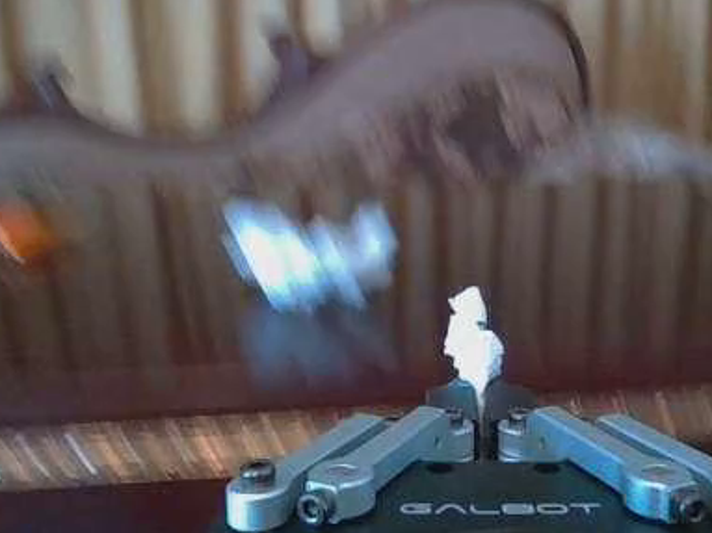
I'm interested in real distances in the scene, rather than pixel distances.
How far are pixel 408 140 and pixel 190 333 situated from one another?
4.286 feet

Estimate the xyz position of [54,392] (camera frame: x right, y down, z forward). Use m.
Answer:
(-0.135, 0.057, 0.350)

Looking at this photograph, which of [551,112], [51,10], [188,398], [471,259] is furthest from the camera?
[51,10]

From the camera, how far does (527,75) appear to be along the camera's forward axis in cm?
163.4

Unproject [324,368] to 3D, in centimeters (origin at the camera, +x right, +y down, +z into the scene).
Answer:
(-1.4, 4.8, 35.3)

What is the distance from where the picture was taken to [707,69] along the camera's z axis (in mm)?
2340

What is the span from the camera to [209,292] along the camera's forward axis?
17.67 inches

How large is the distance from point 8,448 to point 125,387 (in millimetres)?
58

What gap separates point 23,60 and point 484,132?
5.133ft

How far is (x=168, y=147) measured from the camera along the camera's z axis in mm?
1888

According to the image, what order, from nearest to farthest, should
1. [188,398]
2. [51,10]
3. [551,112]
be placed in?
[188,398], [551,112], [51,10]

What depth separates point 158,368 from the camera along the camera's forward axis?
14.28 inches

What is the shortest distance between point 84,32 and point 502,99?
1.439m

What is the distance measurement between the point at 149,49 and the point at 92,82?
21.5 cm

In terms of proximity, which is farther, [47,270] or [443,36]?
[443,36]

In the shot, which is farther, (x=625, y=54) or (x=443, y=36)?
(x=625, y=54)

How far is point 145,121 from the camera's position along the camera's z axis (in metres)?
2.414

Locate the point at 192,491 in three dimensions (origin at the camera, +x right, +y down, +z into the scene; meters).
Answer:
(-0.075, 0.105, 0.356)

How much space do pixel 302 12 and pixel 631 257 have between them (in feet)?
6.699

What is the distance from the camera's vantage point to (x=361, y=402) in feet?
1.138

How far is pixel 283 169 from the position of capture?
1814mm

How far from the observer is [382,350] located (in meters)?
0.367

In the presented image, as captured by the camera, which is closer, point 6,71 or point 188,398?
point 188,398
